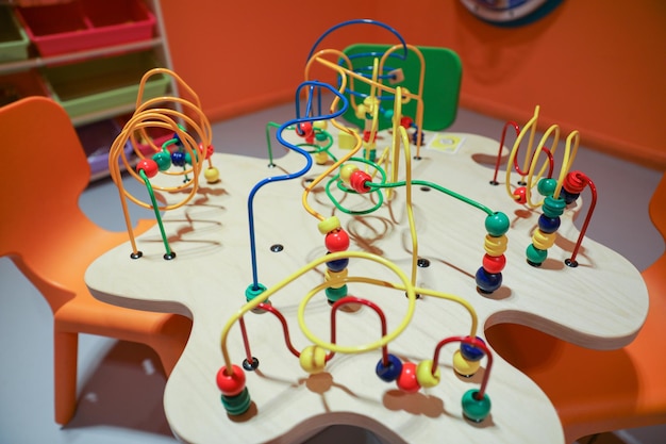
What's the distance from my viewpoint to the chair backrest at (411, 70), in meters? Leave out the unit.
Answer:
1.51
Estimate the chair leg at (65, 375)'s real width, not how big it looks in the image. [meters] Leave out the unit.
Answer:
0.04
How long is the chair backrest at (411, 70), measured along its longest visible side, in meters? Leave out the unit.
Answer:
0.30
